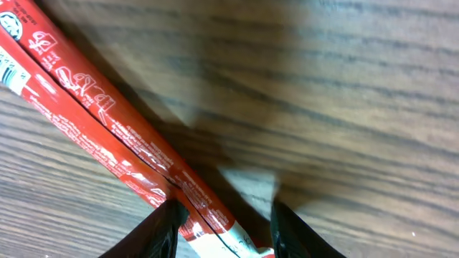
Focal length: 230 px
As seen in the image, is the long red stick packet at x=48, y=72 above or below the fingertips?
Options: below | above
above
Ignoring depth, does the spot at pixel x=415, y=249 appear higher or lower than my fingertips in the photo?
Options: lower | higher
lower
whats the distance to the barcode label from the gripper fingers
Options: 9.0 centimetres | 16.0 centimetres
9.0 centimetres
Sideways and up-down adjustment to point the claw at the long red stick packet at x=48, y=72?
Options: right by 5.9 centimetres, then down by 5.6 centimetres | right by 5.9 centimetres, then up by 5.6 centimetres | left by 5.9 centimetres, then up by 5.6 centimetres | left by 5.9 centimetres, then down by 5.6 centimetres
left by 5.9 centimetres, then up by 5.6 centimetres
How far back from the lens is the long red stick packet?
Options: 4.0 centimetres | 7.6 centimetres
7.6 centimetres
